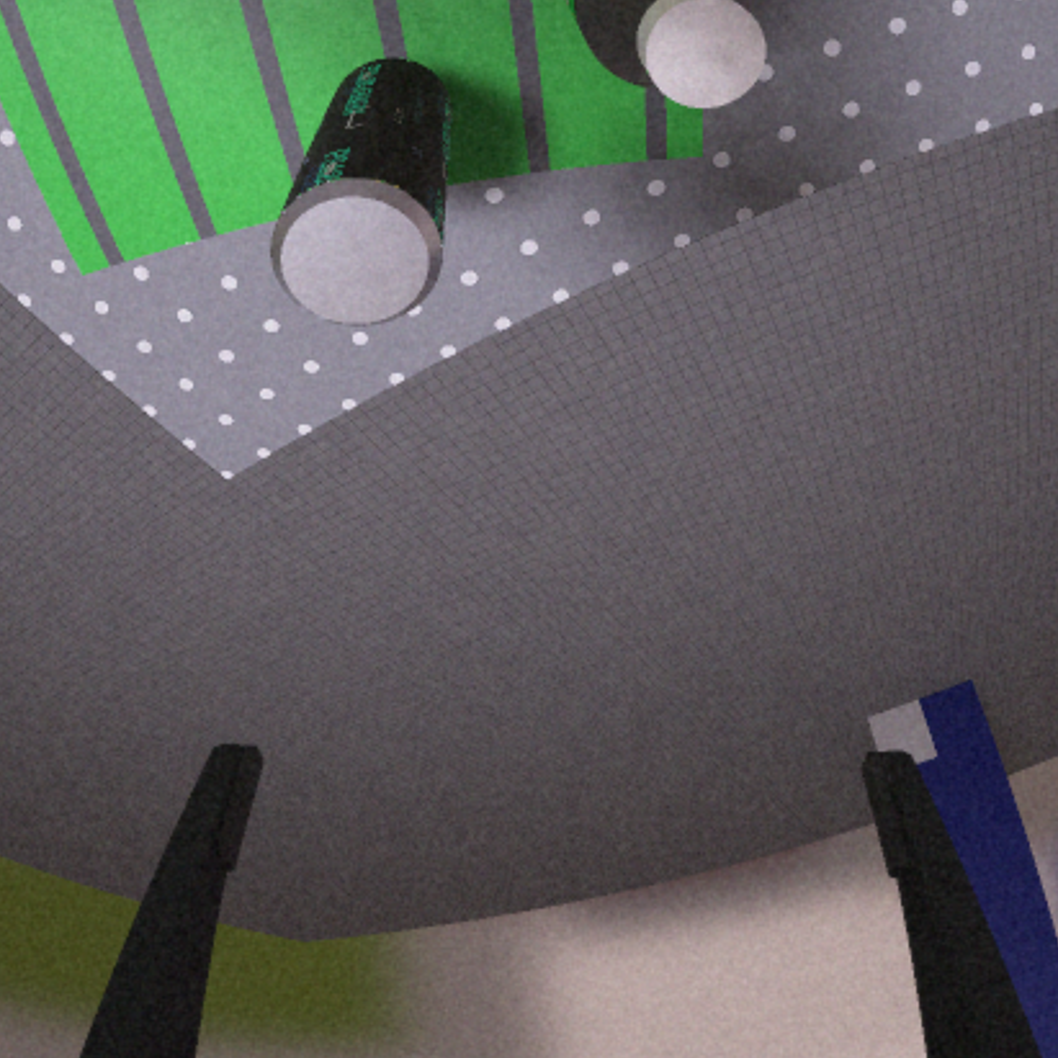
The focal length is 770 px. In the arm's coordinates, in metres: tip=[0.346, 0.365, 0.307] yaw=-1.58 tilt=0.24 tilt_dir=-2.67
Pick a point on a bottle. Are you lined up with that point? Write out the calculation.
Bottle: at (680, 29)
Going straight down, the gripper lands at: (498, 102)
Offset right in the picture ≈ 0.041 m
Offset up in the picture ≈ 0.072 m
Picture right, in the arm's axes = (cos(yaw), sin(yaw)) = (cos(-1.58), sin(-1.58)) = (-0.009, -1.000)
Picture up, in the arm's axes = (-sin(yaw), cos(yaw)) = (1.000, -0.009)
Move = offset right · picture right + offset up · picture up = 0.041 · (-0.009, -1.000) + 0.072 · (1.000, -0.009) = (0.072, -0.042) m
Goal = tip + move = (0.346, 0.365) + (0.072, -0.042) = (0.418, 0.323) m
Length of the move = √(0.072² + (-0.042)²) = 0.083 m
Lined up (within 0.02 m)? 0.083 ≥ 0.02, so no
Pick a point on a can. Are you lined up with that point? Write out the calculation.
Can: at (369, 199)
Going straight down, the gripper lands at: (498, 102)
Offset right in the picture ≈ -0.039 m
Offset up in the picture ≈ 0.021 m (measured parallel to the ground, though from here the point appears below the landing spot)
Picture right, in the arm's axes = (cos(yaw), sin(yaw)) = (cos(-1.58), sin(-1.58)) = (-0.009, -1.000)
Picture up, in the arm's axes = (-sin(yaw), cos(yaw)) = (1.000, -0.009)
Move = offset right · picture right + offset up · picture up = -0.039 · (-0.009, -1.000) + 0.021 · (1.000, -0.009) = (0.021, 0.039) m
Goal = tip + move = (0.346, 0.365) + (0.021, 0.039) = (0.367, 0.404) m
Length of the move = √(0.021² + 0.039²) = 0.044 m
Lined up (within 0.02 m)? 0.044 ≥ 0.02, so no
